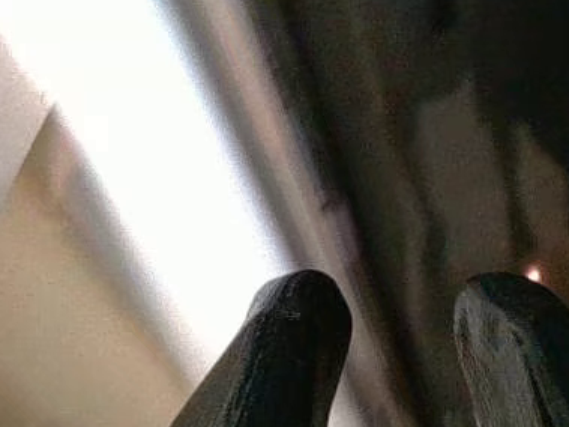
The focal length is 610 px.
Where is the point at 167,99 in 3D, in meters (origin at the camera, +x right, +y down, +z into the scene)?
(-0.040, -0.039, 0.219)

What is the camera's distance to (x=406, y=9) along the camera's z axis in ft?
1.262

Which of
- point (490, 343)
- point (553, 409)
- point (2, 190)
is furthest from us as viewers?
point (2, 190)

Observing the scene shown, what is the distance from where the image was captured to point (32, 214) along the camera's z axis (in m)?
0.228

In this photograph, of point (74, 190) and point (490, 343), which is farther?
point (74, 190)

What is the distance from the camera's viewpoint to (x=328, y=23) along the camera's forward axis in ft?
1.261

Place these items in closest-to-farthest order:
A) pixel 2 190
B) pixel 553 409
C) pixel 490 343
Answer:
pixel 553 409 < pixel 490 343 < pixel 2 190

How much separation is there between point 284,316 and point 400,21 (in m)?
0.347

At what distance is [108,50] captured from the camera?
0.679ft

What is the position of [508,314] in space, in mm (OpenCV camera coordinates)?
(28, 13, 74)

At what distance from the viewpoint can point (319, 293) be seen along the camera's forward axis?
0.287 feet

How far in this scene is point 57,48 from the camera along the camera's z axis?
0.204 m

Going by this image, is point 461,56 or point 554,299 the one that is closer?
point 554,299

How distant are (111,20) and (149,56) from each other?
16mm

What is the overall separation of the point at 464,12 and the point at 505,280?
1.137ft

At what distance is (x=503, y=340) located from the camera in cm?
7.6

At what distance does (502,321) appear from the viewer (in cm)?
7.6

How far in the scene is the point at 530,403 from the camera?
6.6 cm

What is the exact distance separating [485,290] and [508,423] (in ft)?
0.060

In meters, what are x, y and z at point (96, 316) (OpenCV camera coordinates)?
(-0.073, 0.041, 0.249)

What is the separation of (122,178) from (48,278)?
4.4 cm

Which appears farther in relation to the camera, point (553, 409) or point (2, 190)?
point (2, 190)

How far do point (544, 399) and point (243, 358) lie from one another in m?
0.034
